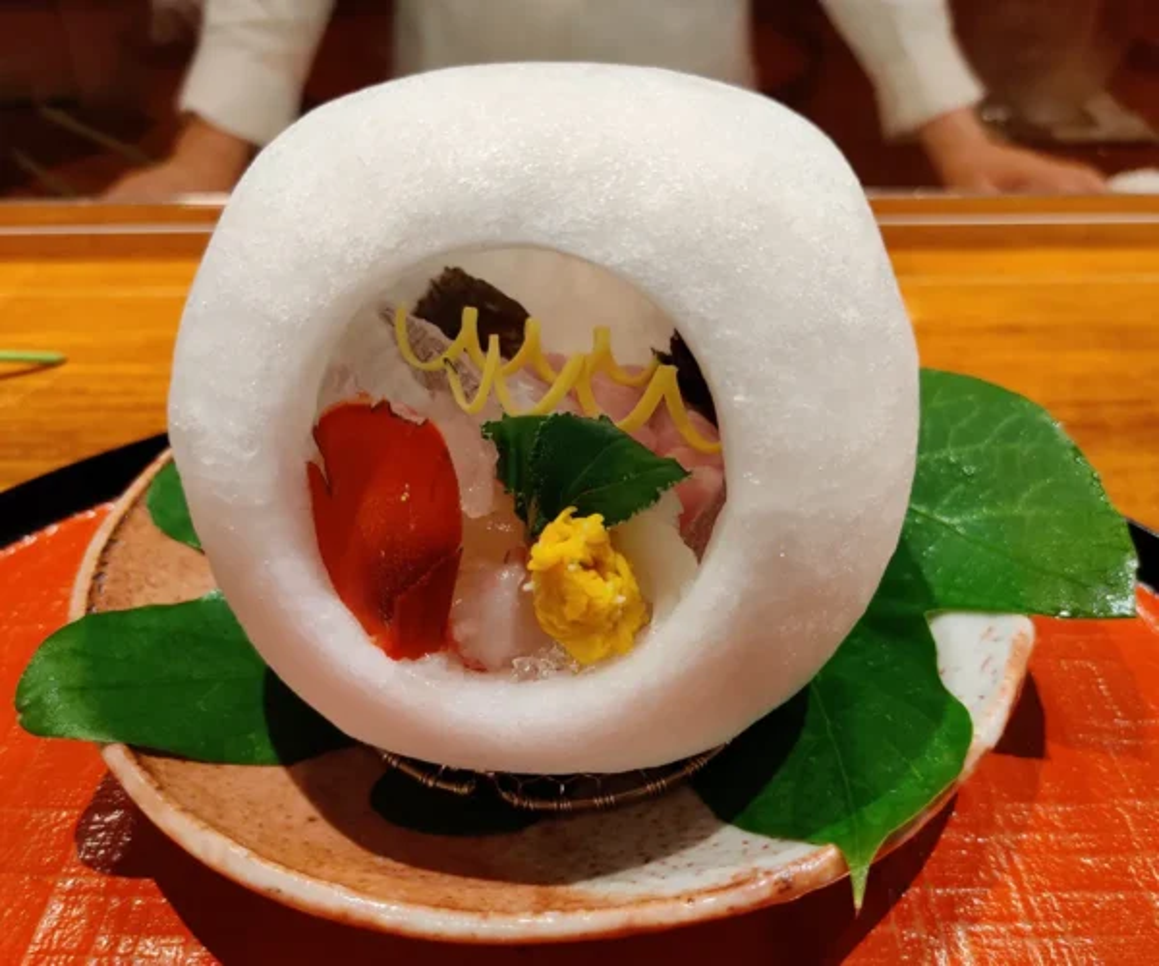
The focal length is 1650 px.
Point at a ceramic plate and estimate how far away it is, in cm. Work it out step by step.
Position in the image: (481, 874)
Opposite edges: (111, 766), (899, 843)
Size in the image = sqrt((899 - 111)**2 + (843 - 766)**2) = 792 px
Actual size ~ 16.4 cm
Distance = focal length * actual size / size in the image = 1650 * 16.4 / 792 = 34.2 cm
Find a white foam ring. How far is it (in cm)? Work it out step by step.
Position in the image: (669, 238)
Opposite edges: (188, 313), (912, 453)
Size in the image = sqrt((912 - 188)**2 + (453 - 313)**2) = 737 px
Actual size ~ 14.3 cm
Distance = focal length * actual size / size in the image = 1650 * 14.3 / 737 = 32.0 cm
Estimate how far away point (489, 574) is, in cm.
33.6
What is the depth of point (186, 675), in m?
0.379
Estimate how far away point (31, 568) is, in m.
0.443
